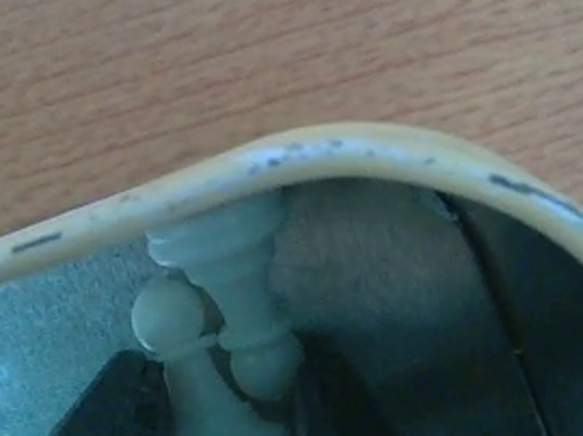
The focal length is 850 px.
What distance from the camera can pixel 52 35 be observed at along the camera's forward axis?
0.10 metres

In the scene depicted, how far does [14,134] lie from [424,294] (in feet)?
0.18

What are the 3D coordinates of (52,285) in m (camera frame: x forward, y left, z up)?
(0.101, 0.028, -0.008)

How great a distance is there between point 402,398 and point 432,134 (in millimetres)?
31

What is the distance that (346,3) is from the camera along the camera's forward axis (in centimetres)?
10.4

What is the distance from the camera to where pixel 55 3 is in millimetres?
103

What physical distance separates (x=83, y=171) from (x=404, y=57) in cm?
4.2

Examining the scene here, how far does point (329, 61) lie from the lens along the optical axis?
10.4cm

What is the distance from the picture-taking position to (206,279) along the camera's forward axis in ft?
0.30

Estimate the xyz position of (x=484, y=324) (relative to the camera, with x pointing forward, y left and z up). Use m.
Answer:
(0.102, -0.022, -0.012)

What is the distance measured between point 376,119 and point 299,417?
1.51 inches

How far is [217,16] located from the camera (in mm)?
104

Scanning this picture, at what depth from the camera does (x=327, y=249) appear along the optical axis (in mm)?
100

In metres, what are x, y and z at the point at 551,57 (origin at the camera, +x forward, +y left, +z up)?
(0.104, -0.032, 0.020)

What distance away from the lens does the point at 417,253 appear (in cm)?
10.0

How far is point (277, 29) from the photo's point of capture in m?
0.10
